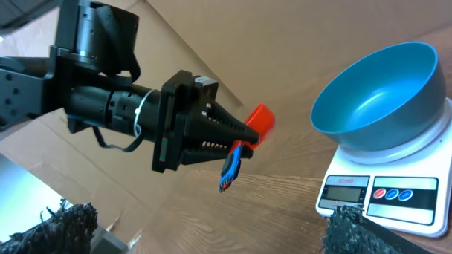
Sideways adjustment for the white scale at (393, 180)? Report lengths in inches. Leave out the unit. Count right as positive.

8.7

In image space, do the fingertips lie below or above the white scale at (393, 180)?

below

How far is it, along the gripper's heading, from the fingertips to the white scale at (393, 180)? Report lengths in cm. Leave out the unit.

17.4

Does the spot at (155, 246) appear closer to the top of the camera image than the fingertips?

no

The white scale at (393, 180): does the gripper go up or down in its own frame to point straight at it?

down

